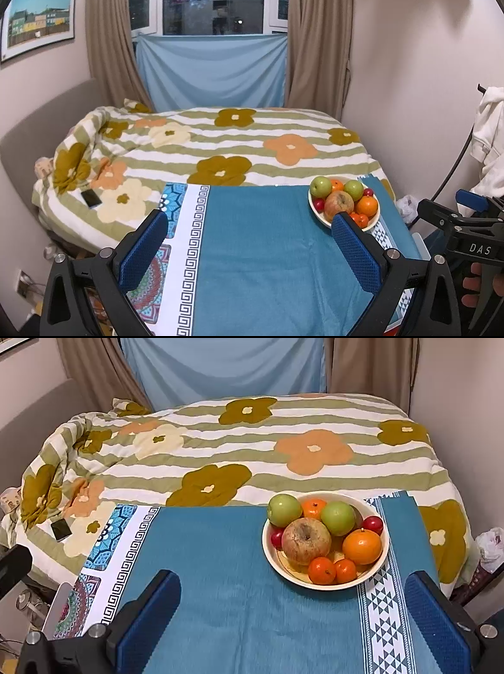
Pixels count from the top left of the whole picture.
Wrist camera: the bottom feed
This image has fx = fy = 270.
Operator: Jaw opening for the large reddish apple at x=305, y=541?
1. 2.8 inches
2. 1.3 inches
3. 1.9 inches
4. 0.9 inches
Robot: 1. 2.8 inches
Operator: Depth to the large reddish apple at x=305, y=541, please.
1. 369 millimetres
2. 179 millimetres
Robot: 1. 369 millimetres
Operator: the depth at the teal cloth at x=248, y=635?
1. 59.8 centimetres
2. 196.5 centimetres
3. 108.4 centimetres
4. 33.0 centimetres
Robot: 4. 33.0 centimetres
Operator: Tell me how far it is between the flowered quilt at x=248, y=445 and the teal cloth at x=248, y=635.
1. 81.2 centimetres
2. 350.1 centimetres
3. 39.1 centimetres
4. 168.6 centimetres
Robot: 1. 81.2 centimetres
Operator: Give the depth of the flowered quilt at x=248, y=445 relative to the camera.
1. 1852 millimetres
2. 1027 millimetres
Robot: 2. 1027 millimetres
